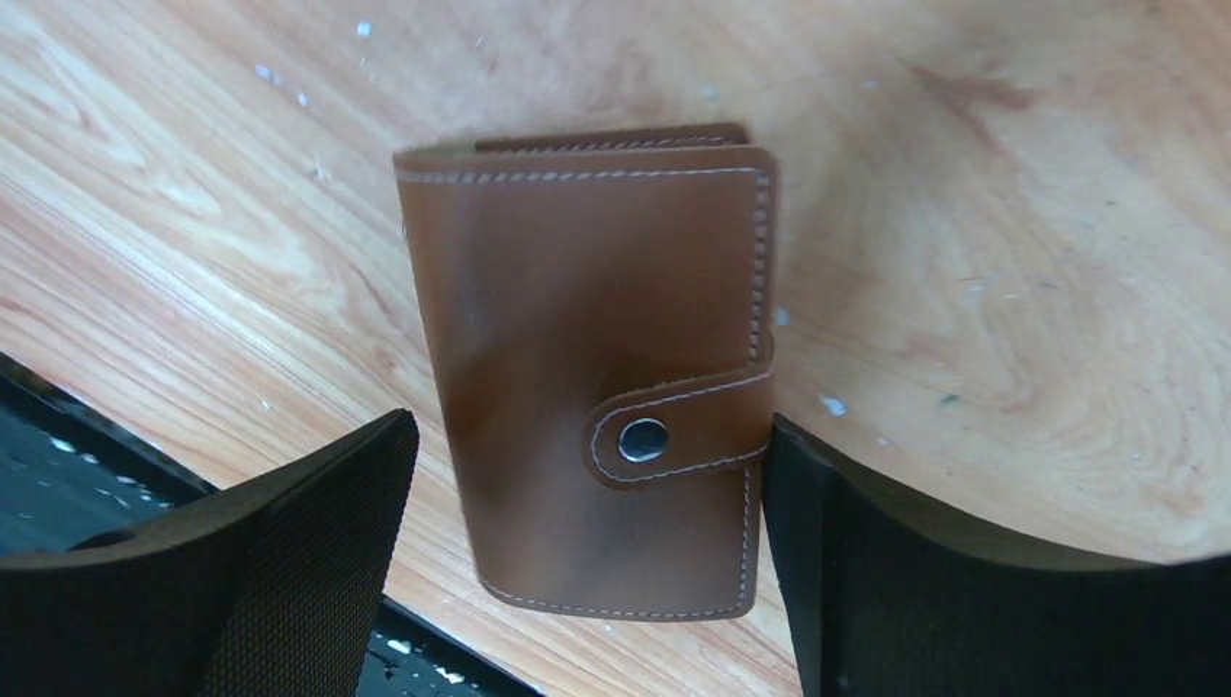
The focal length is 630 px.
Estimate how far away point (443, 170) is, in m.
0.11
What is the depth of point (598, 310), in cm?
11.5
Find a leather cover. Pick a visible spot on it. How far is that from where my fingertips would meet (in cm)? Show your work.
Where the fingertips would meet: at (584, 427), depth ≈ 14.9 cm
Leather cover: at (591, 238), depth ≈ 11.1 cm
Forward = object depth - fingertip depth = 11.1 - 14.9 = -3.8 cm
Right of the fingertips ≈ 0.3 cm
Down from the fingertips ≈ -3.8 cm
Straight-line distance = sqrt(forward^2 + right^2 + down^2) = sqrt((-3.8)^2 + 0.3^2 + (-3.8)^2) = 5.4 cm
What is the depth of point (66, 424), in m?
0.19
